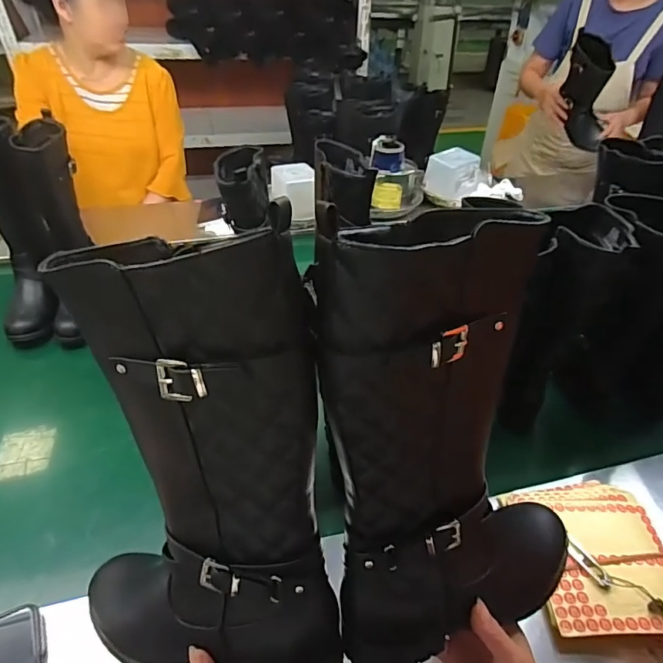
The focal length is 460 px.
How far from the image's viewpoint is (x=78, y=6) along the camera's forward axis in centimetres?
121.4

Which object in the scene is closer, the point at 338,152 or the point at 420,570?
the point at 420,570

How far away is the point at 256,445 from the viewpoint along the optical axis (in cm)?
27.6

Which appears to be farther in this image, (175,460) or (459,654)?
(459,654)

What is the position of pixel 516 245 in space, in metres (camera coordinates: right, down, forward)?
(0.111, -0.049, 0.278)

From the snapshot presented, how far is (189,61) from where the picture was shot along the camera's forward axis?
2144 millimetres

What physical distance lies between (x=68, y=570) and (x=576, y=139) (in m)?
1.735

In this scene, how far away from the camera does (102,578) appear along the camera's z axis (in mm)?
403

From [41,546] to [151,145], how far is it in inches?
46.92

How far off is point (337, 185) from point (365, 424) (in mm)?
480

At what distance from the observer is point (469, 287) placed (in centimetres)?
26.7

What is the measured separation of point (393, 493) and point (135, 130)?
1.419 metres

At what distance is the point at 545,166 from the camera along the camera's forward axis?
5.758ft

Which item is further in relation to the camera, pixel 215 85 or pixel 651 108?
pixel 215 85

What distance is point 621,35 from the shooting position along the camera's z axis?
4.699 ft

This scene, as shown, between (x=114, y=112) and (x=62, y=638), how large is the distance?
4.350 feet

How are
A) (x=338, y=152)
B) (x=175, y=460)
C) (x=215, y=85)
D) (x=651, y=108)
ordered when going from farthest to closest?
(x=215, y=85), (x=651, y=108), (x=338, y=152), (x=175, y=460)

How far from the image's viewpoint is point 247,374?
0.255 metres

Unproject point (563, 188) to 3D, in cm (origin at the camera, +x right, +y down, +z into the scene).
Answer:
(86.0, -51.6, 172.9)

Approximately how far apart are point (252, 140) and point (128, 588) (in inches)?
88.34

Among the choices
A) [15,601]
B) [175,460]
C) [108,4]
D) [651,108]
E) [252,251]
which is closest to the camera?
[252,251]

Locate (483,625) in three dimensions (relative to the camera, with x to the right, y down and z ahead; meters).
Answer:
(0.118, 0.229, 0.334)

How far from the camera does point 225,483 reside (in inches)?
11.71
